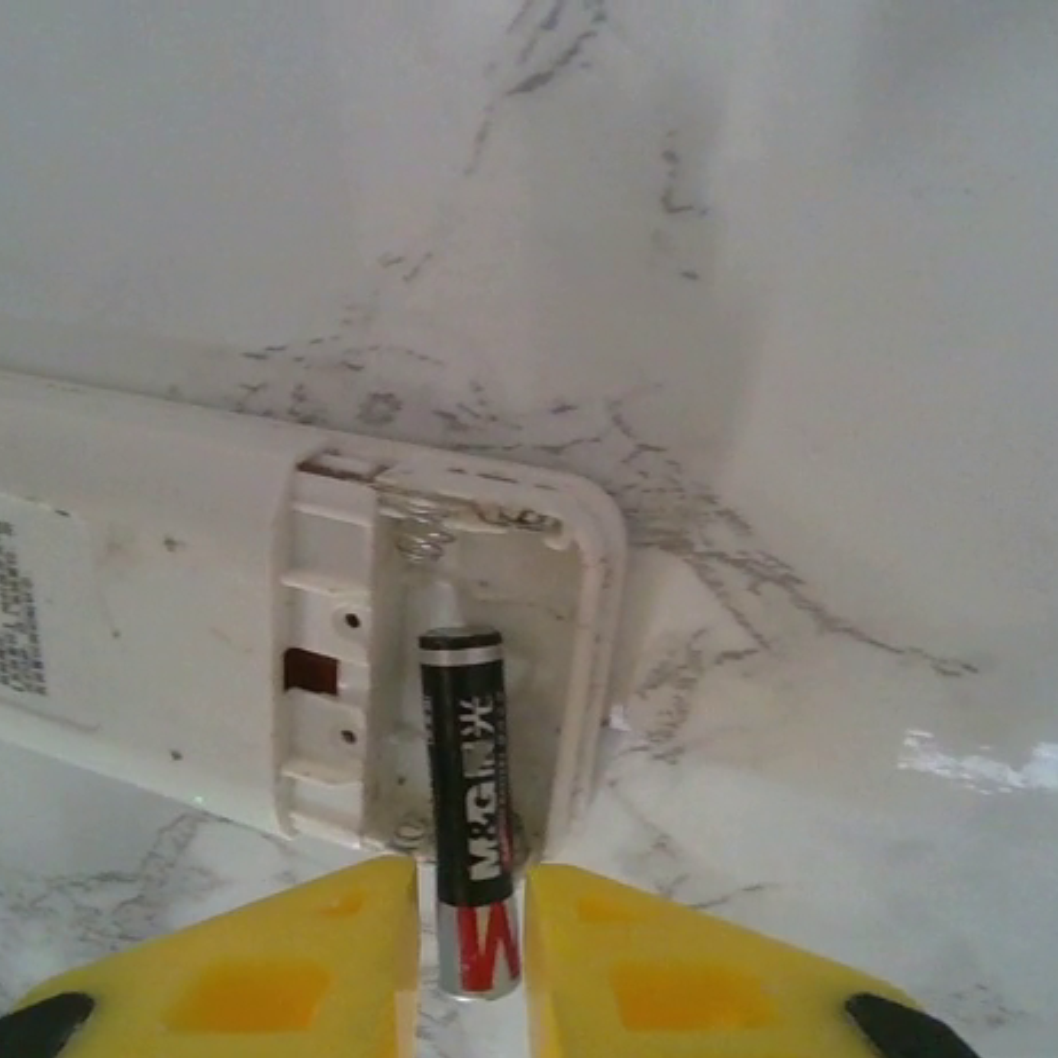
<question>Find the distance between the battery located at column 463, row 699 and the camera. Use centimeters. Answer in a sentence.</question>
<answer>Seen from the camera, the battery located at column 463, row 699 lies at a depth of 10.0 cm.</answer>
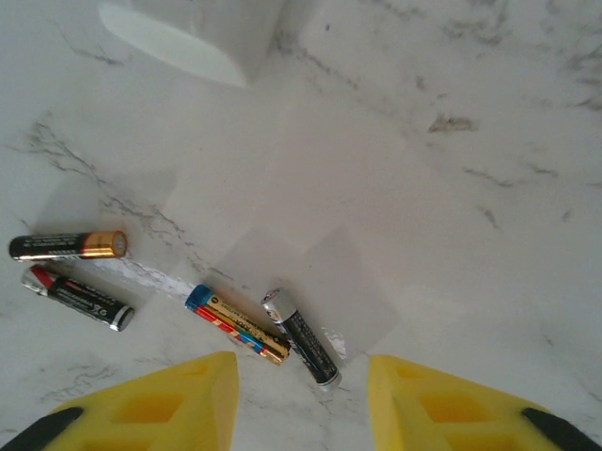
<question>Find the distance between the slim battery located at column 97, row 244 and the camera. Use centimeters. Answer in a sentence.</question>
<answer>Seen from the camera, the slim battery located at column 97, row 244 lies at a depth of 13.3 cm.</answer>
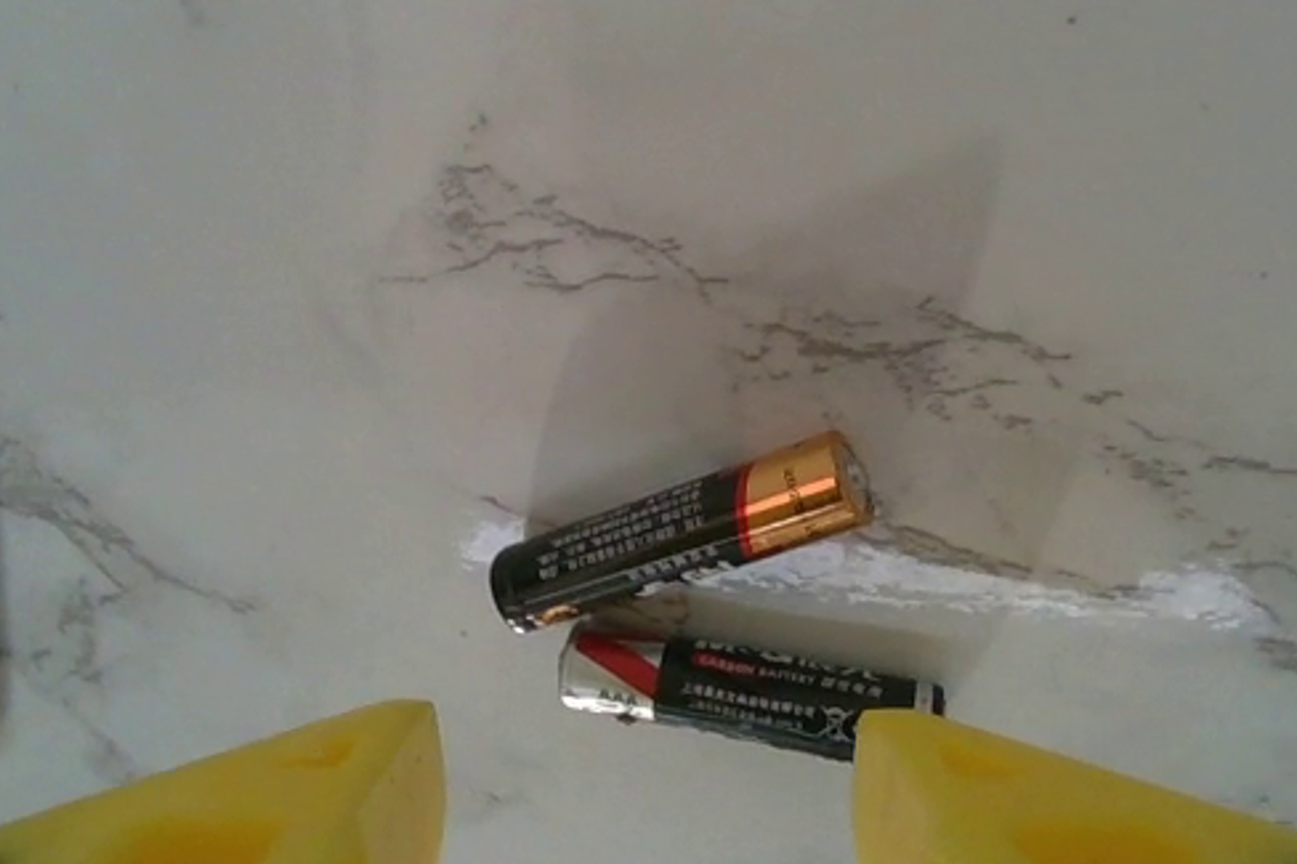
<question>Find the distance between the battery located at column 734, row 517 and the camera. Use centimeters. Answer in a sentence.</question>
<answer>Seen from the camera, the battery located at column 734, row 517 lies at a depth of 10.6 cm.</answer>
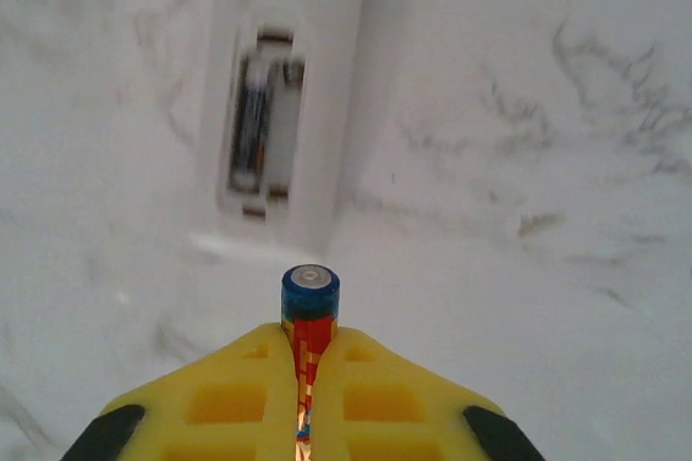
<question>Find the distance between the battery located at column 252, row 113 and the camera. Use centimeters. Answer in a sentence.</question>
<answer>Seen from the camera, the battery located at column 252, row 113 lies at a depth of 15.5 cm.</answer>
